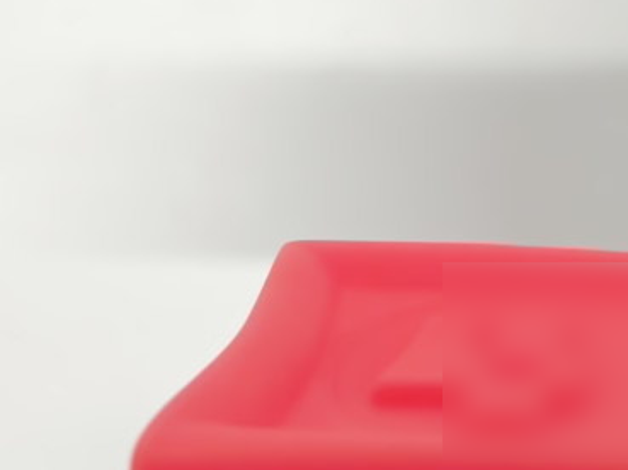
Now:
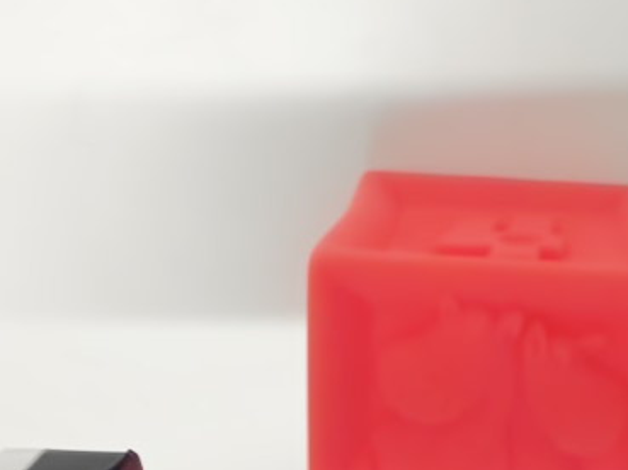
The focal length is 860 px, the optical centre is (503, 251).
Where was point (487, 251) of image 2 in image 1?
moved
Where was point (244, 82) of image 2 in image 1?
[240, 62]
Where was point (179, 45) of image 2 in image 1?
[187, 29]
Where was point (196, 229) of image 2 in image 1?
[196, 185]
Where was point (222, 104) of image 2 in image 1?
[221, 80]
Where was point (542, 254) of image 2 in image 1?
moved
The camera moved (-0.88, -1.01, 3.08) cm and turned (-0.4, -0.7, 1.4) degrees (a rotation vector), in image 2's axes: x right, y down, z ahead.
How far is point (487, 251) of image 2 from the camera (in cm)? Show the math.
In image 1: it moved, so can't triangulate
Depth by eye ~ 12.5 cm
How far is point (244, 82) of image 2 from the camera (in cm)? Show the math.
In image 1: (240, 62)
Lens distortion: small
With the camera's turn undone = (240, 62) rotated by (0.4, 0.7, -1.4) degrees = (246, 63)
Shift in y = 63 - 82 = -19 px
Pixels from centre = 63 - 251 = -188 px
Depth = (focal length * move down - pixels from centre * move ahead) / shift = (860 * (-1.01) - (-188) * 3.08) / (-19) = (-868.6 - (-579.04)) / (-19) = -289.56 / (-19) = 15.2 cm
